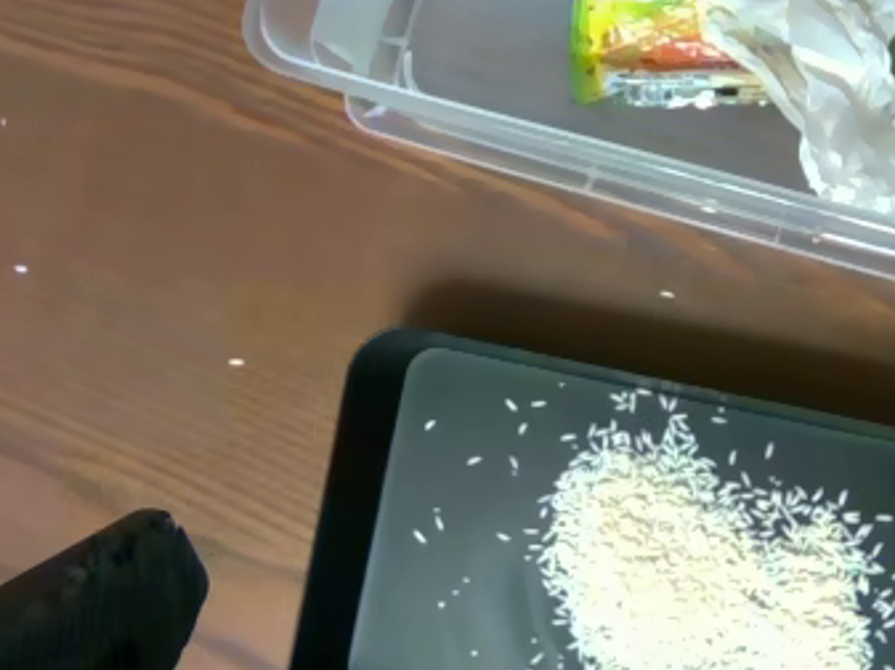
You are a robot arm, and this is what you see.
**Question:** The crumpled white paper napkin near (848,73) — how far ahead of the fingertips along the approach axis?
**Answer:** 24.1 centimeters.

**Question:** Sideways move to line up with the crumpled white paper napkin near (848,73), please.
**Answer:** Right by 10.0 centimeters.

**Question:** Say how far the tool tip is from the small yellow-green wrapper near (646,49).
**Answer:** 28.8 centimeters.

